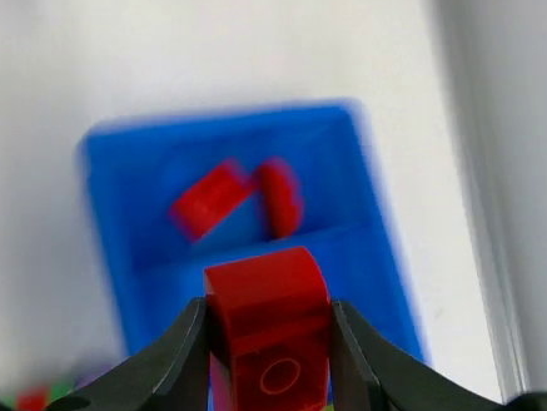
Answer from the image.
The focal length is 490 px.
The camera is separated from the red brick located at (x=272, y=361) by 13.1 centimeters.
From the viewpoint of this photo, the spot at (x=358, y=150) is 37.8 centimeters away.
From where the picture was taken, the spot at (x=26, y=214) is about 34.1 centimeters away.
